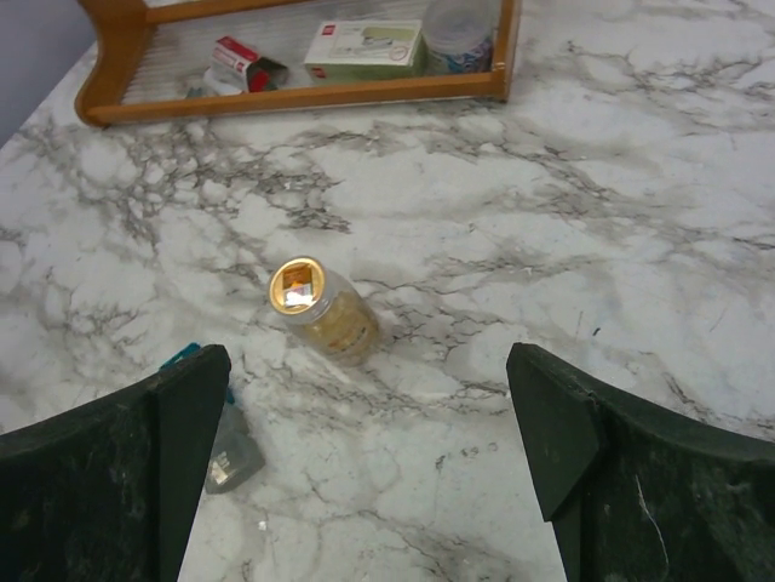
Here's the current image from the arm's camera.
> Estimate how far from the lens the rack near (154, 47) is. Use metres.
0.619 metres
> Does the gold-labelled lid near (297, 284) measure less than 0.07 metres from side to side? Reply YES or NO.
YES
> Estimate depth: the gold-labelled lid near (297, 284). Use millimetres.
282 millimetres
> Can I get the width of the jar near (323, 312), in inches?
1.8 inches
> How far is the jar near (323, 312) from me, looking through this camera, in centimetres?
28.4 centimetres
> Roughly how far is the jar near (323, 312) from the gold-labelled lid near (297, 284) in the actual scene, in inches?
0.9 inches
